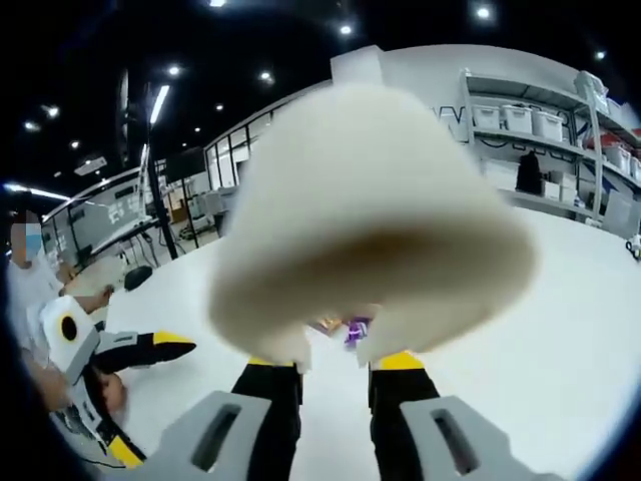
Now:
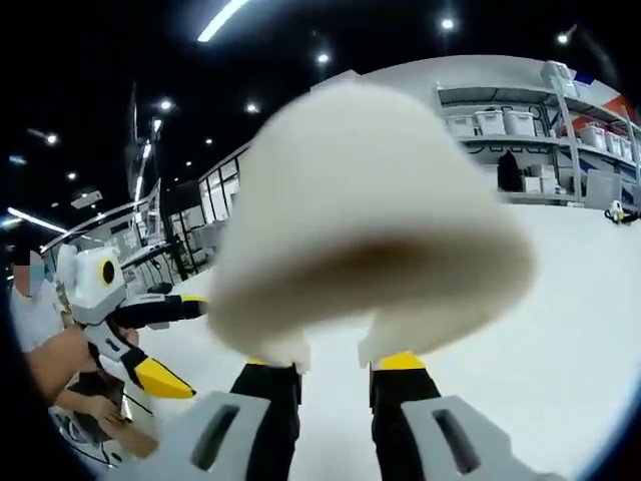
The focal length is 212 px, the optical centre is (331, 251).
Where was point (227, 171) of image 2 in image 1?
[237, 139]
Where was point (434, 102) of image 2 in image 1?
[461, 88]
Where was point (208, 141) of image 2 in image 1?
[219, 107]
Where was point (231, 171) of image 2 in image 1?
[241, 139]
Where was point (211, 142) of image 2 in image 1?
[222, 108]
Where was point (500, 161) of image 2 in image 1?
[521, 161]
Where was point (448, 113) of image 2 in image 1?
[474, 102]
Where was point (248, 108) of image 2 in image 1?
[262, 76]
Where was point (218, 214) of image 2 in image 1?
[225, 182]
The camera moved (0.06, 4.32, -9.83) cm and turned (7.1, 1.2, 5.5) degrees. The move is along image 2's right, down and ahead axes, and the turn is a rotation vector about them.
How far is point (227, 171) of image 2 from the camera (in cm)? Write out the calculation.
Same point in image 1: (237, 139)
Lens distortion: too large to triangulate
Estimated depth ≈ 472.2 cm
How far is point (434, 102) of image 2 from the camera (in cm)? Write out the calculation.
Same point in image 1: (461, 88)
Lens distortion: too large to triangulate
Estimated depth ≈ 194.8 cm
